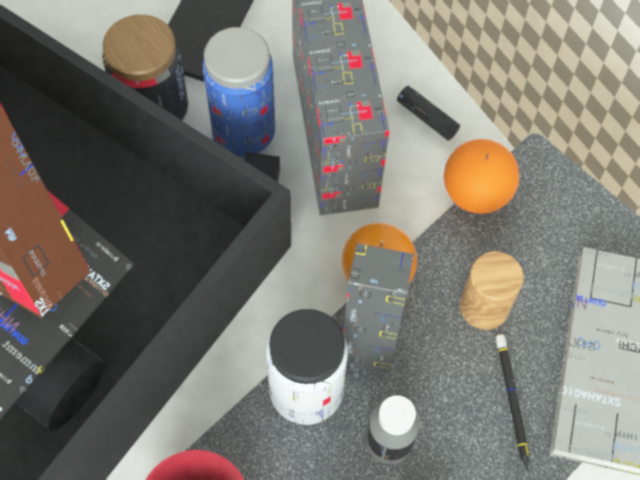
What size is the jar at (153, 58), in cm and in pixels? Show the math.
Physical size ≈ 8.8 cm
Opposite edges: (108, 29), (184, 78)
Apparent size = √((184 - 108)² + (78 - 29)²) = 90 px
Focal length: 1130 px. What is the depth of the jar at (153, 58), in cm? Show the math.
Distance = focal length × physical size / apparent size = 1130 × 8.8 / 90 = 110.5 cm
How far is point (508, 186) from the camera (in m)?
1.090
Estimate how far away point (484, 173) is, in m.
1.081
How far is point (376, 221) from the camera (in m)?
1.133
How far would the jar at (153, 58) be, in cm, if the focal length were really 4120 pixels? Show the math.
Distance = focal length × physical size / apparent size = 4120 × 8.8 / 90 = 402.8 cm
